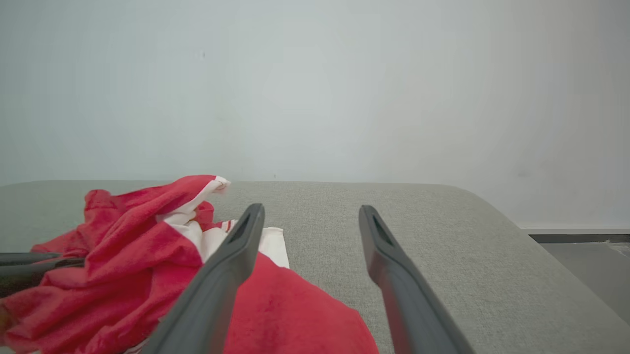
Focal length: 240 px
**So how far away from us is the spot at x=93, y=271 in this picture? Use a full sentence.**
The range from the camera to the spot at x=93, y=271 is 5.7 in.

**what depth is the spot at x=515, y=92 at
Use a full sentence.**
The spot at x=515, y=92 appears at a camera distance of 24.5 in.

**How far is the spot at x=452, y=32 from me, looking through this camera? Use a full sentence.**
The photo places the spot at x=452, y=32 at a depth of 22.3 in.

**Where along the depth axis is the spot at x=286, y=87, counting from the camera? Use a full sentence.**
The spot at x=286, y=87 sits 25.0 in from the camera.

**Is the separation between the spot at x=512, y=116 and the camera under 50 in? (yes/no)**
Yes

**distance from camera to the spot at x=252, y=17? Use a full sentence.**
The camera's distance to the spot at x=252, y=17 comes out to 22.4 in.

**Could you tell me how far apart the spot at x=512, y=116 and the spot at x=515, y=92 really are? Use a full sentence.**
The vector from the spot at x=512, y=116 to the spot at x=515, y=92 has a length of 2.6 in.

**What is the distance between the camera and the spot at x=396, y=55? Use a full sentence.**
The camera is separated from the spot at x=396, y=55 by 23.3 in.

